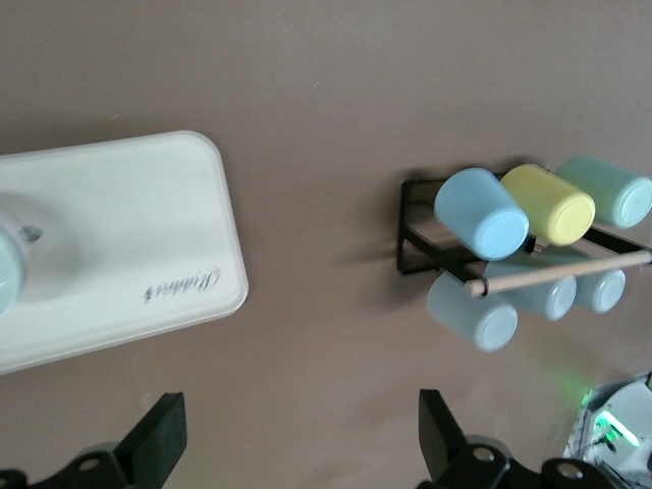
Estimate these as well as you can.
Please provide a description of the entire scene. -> A white tray with rounded corners lies on a plain brownish surface at the left, with a pale rounded object partly visible at its edge. At the right, a black rack with a light-coloured rod holds several pastel cups, one of them yellow. Black gripper parts appear along the bottom, and a device with a green light is visible in the lower right corner.
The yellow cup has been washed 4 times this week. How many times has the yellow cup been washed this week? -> The yellow cup has been washed 4 times this week.
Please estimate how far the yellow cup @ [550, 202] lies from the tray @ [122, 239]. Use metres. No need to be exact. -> 0.45 meters
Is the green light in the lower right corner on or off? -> The green light is on.
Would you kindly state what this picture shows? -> The picture shows a pale tray and a dark rack of pastel-coloured cups on a plain surface, with black gripper parts at the lower edge.
